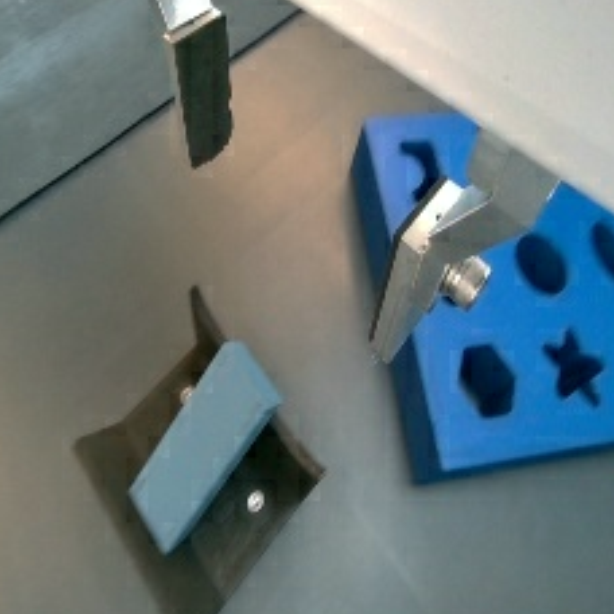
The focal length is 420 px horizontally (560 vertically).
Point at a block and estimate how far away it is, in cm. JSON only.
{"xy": [232, 399], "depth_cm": 24.6}
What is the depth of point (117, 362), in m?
0.329
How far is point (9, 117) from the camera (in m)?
0.350
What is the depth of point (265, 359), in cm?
34.0
